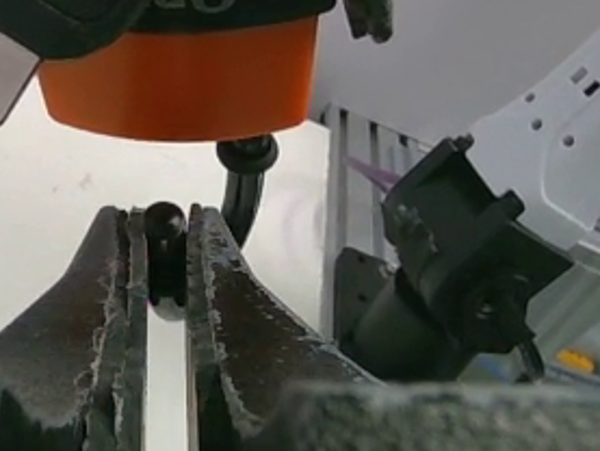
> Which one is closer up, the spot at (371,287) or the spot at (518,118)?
The spot at (518,118)
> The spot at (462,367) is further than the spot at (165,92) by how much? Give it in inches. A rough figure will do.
15 in
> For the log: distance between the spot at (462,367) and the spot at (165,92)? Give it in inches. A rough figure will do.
16 in
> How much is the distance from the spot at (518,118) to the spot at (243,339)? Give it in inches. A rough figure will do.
15 in
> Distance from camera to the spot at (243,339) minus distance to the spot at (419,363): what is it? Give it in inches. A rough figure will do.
-16 in
